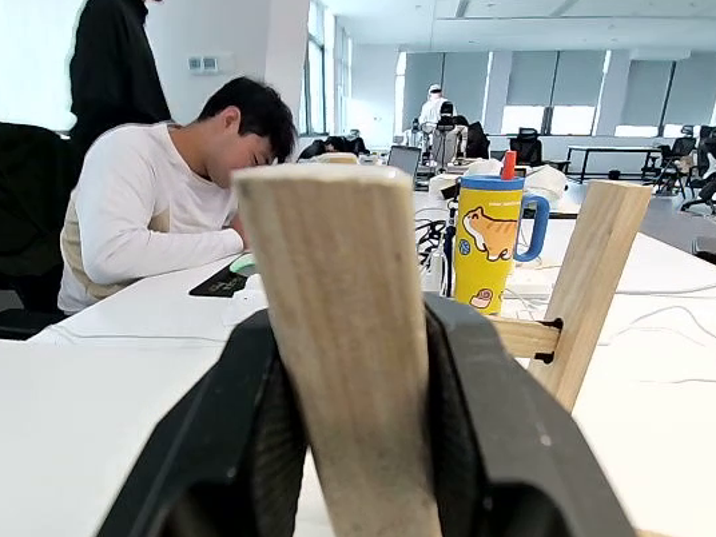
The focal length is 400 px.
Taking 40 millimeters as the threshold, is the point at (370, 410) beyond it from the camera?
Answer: yes
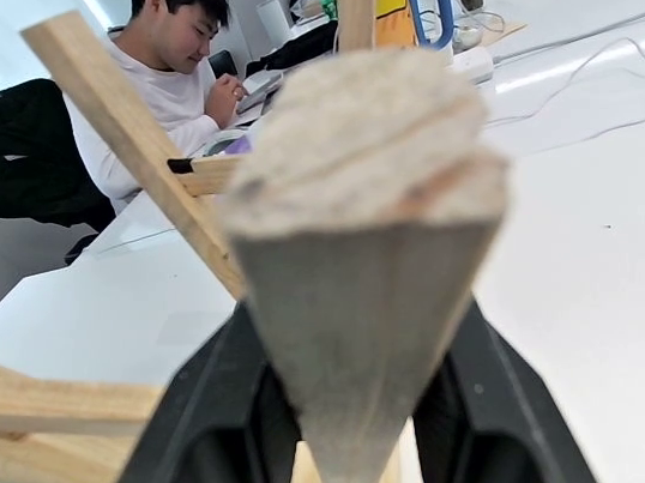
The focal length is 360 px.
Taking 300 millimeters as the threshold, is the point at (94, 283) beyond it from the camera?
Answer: yes
